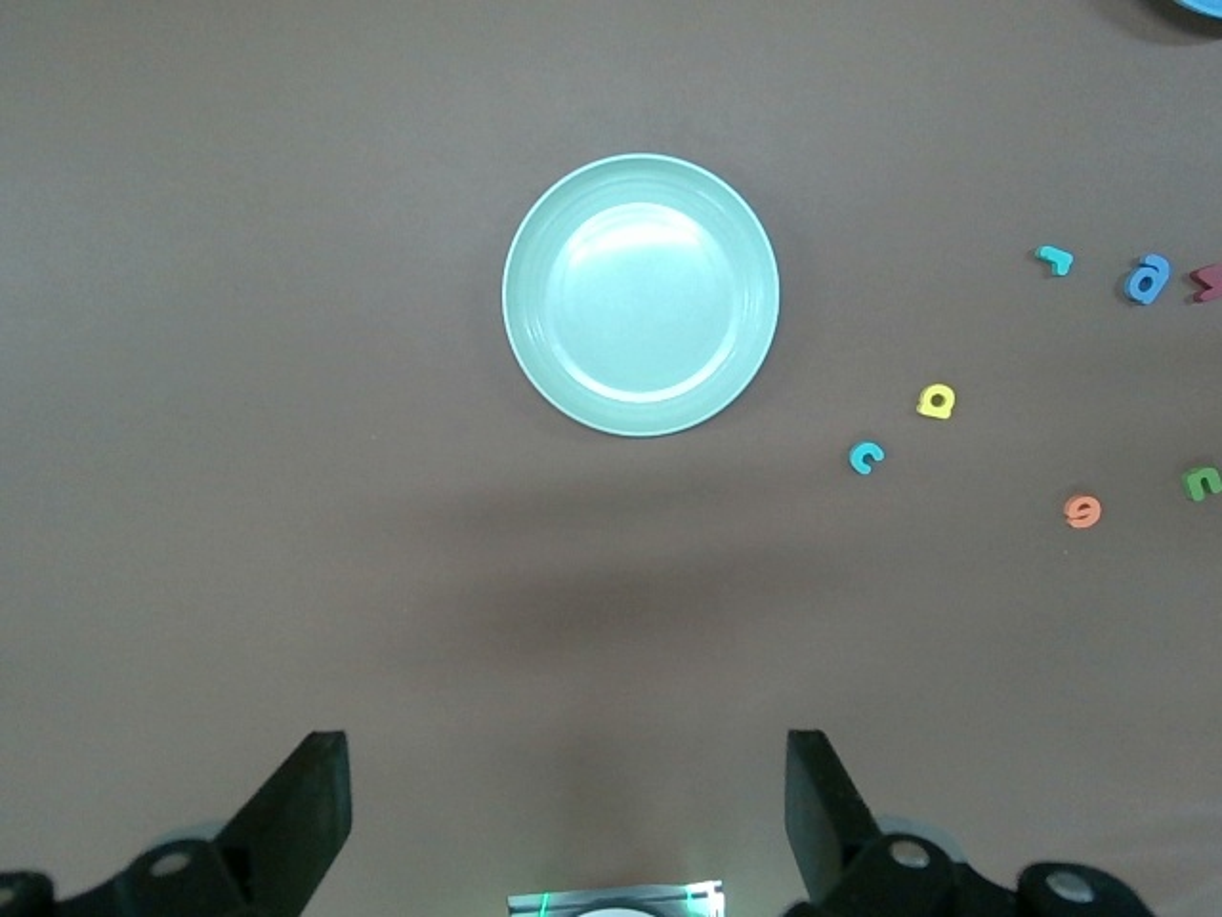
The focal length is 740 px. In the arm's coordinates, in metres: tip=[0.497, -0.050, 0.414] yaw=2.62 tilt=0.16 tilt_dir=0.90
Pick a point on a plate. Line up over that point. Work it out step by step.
Plate: at (642, 285)
Going straight down, the gripper lands at: (614, 420)
Offset right in the picture ≈ 0.021 m
Offset up in the picture ≈ 0.098 m
Picture right, in the arm's axes = (cos(yaw), sin(yaw)) = (cos(2.62), sin(2.62)) = (-0.867, 0.498)
Picture up, in the arm's axes = (-sin(yaw), cos(yaw)) = (-0.498, -0.867)
Move = offset right × picture right + offset up × picture up = 0.021 × (-0.867, 0.498) + 0.098 × (-0.498, -0.867) = (-0.067, -0.075) m
Target = tip + move = (0.497, -0.050) + (-0.067, -0.075) = (0.430, -0.125) m
Length of the move = √((-0.067)² + (-0.075)²) = 0.101 m
Lined up before the move (within 0.02 m)? 0.101 ≥ 0.02, so no
